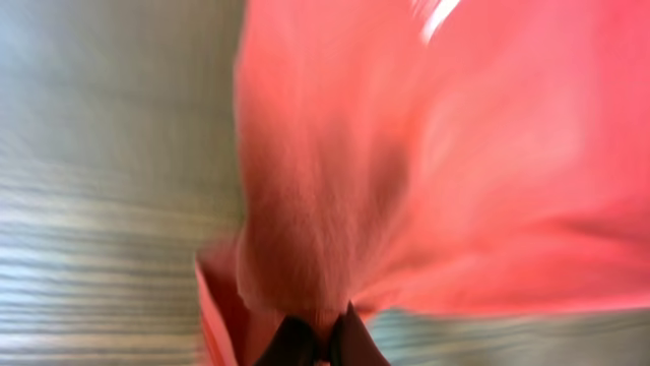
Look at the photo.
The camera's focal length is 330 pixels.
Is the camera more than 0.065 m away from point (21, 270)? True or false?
True.
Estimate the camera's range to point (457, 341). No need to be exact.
0.33 m.
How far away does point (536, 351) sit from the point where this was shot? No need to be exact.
0.41 m.
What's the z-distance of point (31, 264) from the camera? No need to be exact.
0.16 m.
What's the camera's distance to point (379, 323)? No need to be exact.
0.27 m.
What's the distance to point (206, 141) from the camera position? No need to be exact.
0.17 m.
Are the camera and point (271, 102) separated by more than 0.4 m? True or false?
False.
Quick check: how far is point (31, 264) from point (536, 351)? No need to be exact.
0.51 m.
